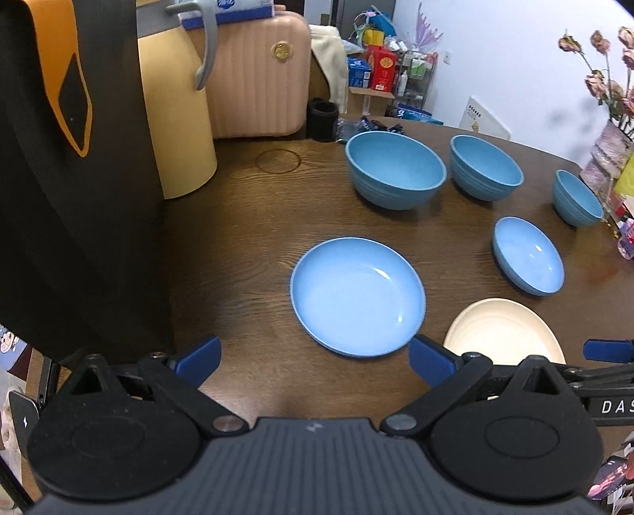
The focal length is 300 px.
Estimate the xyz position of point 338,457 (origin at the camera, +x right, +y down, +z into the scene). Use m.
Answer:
(0.004, 0.037, 0.050)

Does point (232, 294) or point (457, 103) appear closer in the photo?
point (232, 294)

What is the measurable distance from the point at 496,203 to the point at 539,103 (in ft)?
3.10

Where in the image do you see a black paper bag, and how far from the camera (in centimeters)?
(71,178), 12.1 centimeters

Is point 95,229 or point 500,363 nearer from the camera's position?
point 95,229

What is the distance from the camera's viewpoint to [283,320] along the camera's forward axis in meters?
0.32

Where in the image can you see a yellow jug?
(174, 111)

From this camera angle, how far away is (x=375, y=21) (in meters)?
1.87

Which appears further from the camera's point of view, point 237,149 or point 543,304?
point 237,149

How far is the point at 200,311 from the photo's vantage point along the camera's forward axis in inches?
12.63

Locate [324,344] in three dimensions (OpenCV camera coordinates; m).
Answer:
(0.008, 0.074, 0.281)

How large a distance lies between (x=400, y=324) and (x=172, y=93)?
0.40 meters

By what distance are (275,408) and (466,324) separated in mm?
232

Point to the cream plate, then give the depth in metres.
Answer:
[503, 331], 0.318 metres

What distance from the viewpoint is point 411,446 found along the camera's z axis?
52mm

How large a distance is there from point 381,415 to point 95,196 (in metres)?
0.31

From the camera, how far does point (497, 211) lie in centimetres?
47.3

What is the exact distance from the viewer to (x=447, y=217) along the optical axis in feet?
1.46

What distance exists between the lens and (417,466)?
0.05m

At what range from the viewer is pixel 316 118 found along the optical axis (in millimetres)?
499
